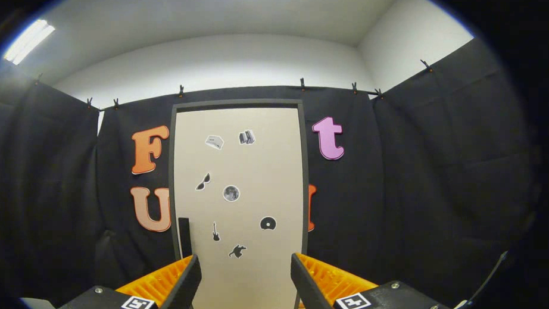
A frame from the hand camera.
A straight line from the short dark vertical handle near (184, 236) to the shoe cabinet near (239, 162) would be 25 centimetres long.
Comparing how far the spot at pixel (134, 134) and the spot at pixel (255, 224) are from the camera, the farther is the spot at pixel (134, 134).
distance from the spot at pixel (255, 224) to the spot at pixel (212, 306) is roughly 34 centimetres
The distance between the lens and the spot at pixel (212, 306) is 38 centimetres.
The camera is separated from the shoe cabinet near (239, 162) by 47 centimetres.
From the viewpoint of this photo, the short dark vertical handle near (184, 236) is 40 centimetres away.
The z-distance from the camera to the spot at pixel (233, 116) is 49 centimetres.
Measured point to point, the spot at pixel (278, 256) and the spot at pixel (233, 116) are 43 centimetres apart.
